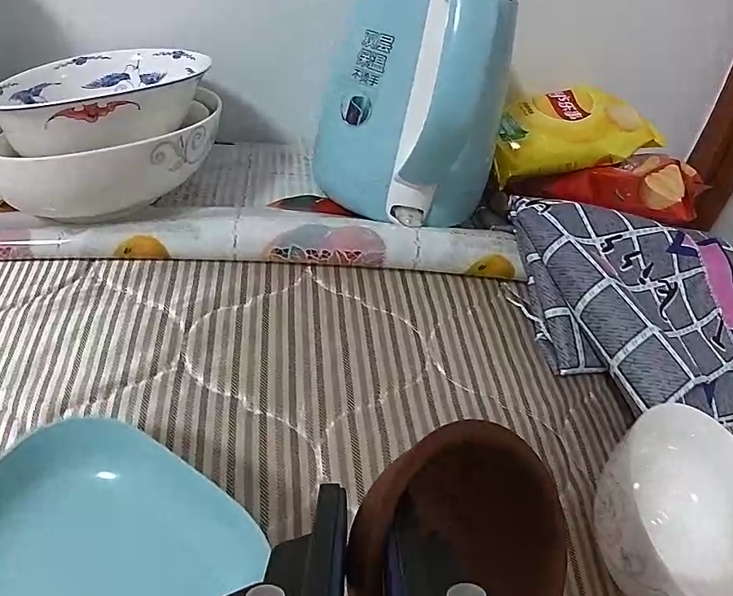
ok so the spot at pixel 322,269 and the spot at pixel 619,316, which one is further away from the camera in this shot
spot at pixel 322,269

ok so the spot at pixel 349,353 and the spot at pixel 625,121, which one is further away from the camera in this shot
spot at pixel 625,121

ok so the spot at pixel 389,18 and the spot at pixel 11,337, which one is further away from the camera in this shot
spot at pixel 389,18

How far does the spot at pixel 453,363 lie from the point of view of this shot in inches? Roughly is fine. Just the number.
12

